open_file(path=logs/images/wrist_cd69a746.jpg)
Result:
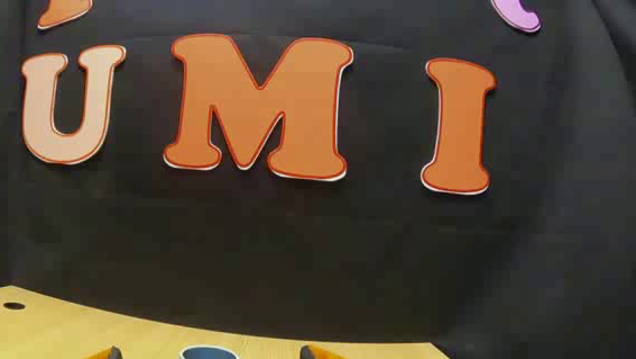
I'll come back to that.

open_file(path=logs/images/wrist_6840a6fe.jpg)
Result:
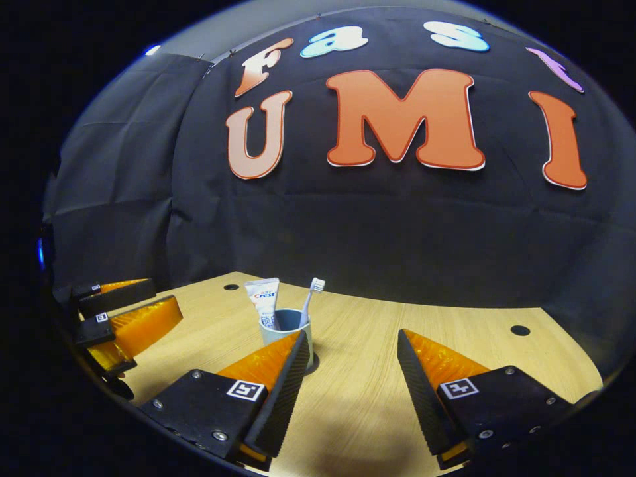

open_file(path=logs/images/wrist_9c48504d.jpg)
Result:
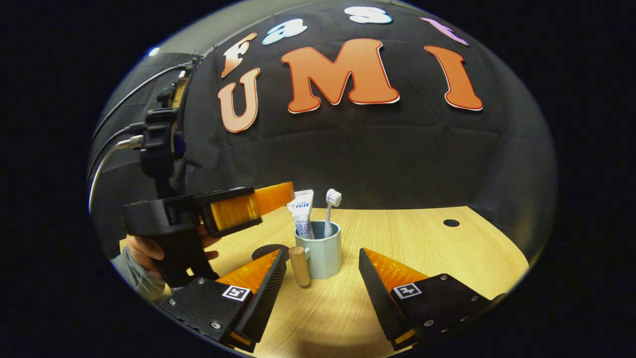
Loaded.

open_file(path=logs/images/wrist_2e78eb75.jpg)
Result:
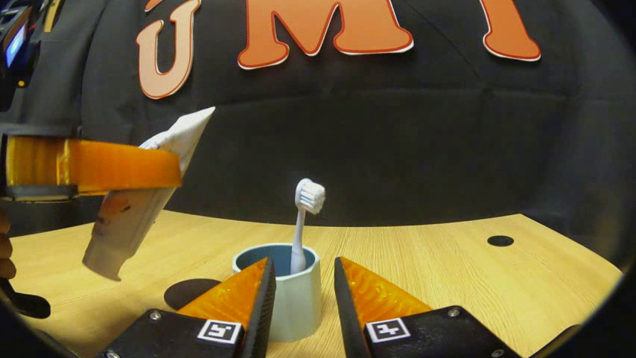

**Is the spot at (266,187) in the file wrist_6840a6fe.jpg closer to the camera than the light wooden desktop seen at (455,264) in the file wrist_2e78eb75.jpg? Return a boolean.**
False

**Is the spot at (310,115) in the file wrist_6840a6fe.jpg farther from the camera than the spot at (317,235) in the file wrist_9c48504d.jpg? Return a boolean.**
True

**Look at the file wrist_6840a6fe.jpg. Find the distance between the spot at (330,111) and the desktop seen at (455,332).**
24.7 inches.

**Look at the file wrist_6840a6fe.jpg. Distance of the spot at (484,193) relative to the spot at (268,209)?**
21.6 inches.

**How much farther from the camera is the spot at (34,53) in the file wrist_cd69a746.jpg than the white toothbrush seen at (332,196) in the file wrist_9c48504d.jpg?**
15.8 inches.

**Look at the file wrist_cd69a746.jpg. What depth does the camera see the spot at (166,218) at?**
25.5 inches.

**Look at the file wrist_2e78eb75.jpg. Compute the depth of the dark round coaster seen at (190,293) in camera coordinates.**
9.4 inches.

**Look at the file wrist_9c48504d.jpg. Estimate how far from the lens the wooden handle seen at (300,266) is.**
7.4 inches.

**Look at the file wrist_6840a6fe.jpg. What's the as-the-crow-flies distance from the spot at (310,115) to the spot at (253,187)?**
11.3 inches.

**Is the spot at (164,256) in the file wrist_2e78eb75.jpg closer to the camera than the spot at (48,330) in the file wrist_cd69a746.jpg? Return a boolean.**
True

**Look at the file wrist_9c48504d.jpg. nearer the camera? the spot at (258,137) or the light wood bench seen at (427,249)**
The light wood bench seen at (427,249).

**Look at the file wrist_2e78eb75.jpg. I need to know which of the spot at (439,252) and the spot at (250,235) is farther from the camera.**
The spot at (250,235).

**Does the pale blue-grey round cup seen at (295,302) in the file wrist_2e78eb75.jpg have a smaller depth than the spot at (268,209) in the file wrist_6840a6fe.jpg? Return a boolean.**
True

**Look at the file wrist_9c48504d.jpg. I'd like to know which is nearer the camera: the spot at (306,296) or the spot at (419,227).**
The spot at (306,296).

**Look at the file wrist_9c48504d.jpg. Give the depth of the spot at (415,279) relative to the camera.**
2.9 inches.

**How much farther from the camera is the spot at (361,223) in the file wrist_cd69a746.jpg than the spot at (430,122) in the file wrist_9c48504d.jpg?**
13.7 inches.

